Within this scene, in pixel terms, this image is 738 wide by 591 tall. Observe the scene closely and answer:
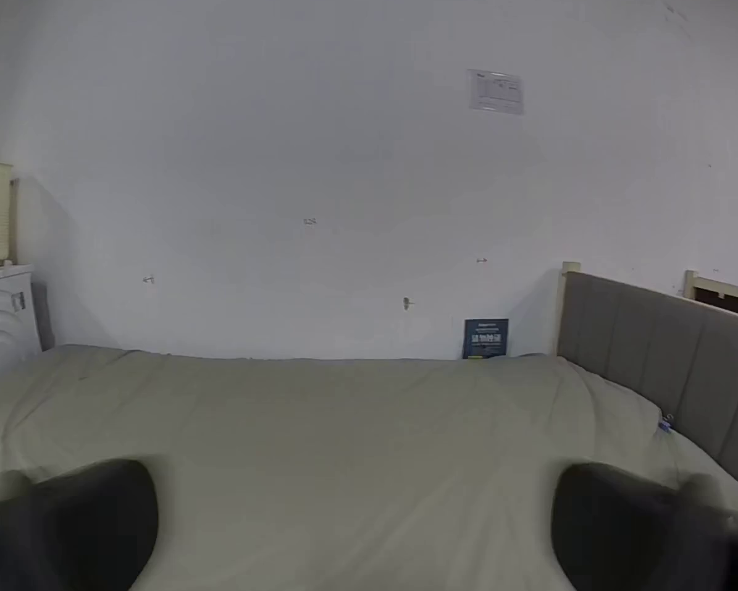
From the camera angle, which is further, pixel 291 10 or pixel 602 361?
pixel 291 10

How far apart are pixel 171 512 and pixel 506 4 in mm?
1859

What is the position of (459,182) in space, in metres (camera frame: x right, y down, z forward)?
(0.316, -0.392, 1.160)

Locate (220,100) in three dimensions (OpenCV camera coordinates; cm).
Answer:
(-53.4, -71.1, 107.3)

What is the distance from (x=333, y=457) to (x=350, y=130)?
100.4 cm

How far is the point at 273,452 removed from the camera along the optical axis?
24.33 inches

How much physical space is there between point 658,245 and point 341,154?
1.413 metres

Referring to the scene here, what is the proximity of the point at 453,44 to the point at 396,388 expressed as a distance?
4.004 feet

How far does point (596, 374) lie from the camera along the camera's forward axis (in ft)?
2.956

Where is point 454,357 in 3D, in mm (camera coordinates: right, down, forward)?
(316, 227, 1262)

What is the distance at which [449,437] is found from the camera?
0.683 m

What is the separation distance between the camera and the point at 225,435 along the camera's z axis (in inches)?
26.11

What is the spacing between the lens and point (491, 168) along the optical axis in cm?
115.4

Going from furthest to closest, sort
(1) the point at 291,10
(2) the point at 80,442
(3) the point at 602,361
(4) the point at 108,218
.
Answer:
(4) the point at 108,218, (1) the point at 291,10, (3) the point at 602,361, (2) the point at 80,442

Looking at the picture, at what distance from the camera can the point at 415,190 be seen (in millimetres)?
1159

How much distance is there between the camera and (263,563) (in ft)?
1.187

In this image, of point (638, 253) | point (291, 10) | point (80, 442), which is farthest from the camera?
point (638, 253)

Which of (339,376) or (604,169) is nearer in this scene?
(339,376)

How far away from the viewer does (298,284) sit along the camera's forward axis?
119.4 cm

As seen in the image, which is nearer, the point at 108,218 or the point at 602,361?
the point at 602,361

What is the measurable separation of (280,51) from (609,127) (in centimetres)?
133.1

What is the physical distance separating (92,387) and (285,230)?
80.0 centimetres

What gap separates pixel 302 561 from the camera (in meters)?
0.374
